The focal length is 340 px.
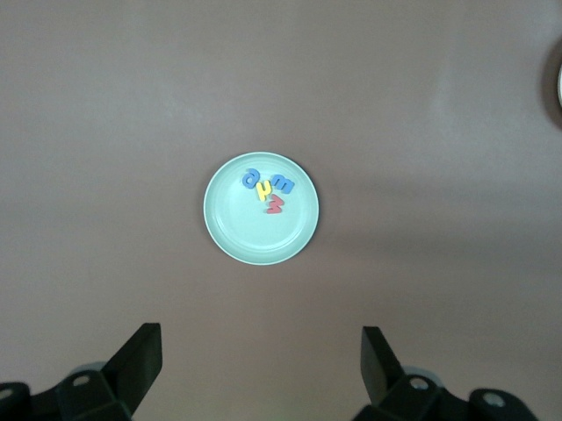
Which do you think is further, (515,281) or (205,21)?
(515,281)

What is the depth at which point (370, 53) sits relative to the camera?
0.566 metres

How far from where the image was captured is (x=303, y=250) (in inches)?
24.77

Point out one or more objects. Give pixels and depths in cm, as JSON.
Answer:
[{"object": "green plate", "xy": [247, 231], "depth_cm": 61.7}]

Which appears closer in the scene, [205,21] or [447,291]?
[205,21]

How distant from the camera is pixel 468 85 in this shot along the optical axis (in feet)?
1.889

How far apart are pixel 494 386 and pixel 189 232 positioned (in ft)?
2.239

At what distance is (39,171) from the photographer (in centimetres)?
59.9

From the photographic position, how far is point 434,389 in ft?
0.335

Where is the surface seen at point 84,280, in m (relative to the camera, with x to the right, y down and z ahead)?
(-0.376, 0.125, 0.638)

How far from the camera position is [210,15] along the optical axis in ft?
1.816

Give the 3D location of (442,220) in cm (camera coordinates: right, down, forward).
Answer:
(29.0, 1.2, 62.0)

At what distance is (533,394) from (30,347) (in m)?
1.013

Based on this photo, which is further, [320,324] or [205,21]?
[320,324]

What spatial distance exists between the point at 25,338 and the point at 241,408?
0.448m

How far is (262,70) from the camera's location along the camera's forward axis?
1.870 ft

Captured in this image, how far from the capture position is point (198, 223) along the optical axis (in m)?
0.619

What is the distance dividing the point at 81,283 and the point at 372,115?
24.33 inches
